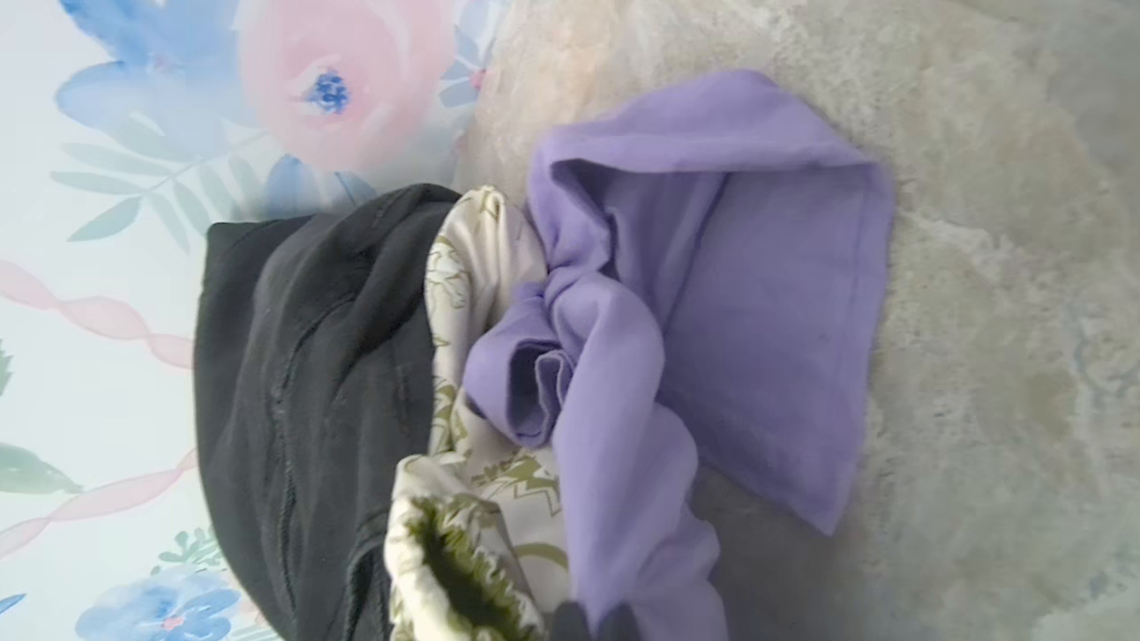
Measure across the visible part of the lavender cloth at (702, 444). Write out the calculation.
True size ≈ 11.5 cm
Endpoints: (492, 421), (856, 461)
Size in the image = √((856 - 492)² + (461 - 421)²) = 366 px
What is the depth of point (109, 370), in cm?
43.3
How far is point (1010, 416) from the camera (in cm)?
14.7
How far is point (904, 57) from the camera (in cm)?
17.2
